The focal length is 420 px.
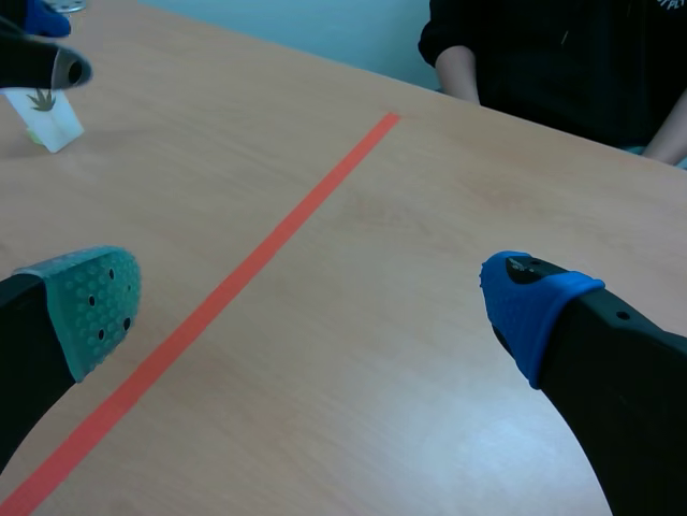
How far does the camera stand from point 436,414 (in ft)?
1.06

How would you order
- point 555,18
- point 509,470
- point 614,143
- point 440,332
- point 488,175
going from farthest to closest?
point 614,143, point 555,18, point 488,175, point 440,332, point 509,470

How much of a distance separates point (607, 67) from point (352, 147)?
0.46 m

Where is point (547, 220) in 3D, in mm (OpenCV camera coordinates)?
(222, -39, 469)

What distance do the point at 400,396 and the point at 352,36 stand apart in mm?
905

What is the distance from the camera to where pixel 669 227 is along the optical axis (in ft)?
1.55

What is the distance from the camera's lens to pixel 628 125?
0.70 m

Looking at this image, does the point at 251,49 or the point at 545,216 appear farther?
the point at 251,49

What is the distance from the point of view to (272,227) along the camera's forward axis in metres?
0.44

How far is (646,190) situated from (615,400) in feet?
1.82

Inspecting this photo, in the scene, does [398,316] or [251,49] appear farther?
[251,49]

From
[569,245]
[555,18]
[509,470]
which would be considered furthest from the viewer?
[555,18]

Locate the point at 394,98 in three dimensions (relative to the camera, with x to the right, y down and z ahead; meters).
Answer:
(0.065, -0.231, 0.615)

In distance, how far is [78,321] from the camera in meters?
0.09

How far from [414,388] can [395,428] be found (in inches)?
1.42

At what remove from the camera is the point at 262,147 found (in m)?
0.52

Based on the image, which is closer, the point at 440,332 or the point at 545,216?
the point at 440,332

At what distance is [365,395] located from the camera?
328 mm

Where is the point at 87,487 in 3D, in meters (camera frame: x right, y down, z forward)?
(-0.174, 0.153, 0.274)

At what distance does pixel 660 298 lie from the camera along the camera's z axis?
1.340 feet

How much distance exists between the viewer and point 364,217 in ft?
1.49

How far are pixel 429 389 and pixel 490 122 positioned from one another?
411 mm
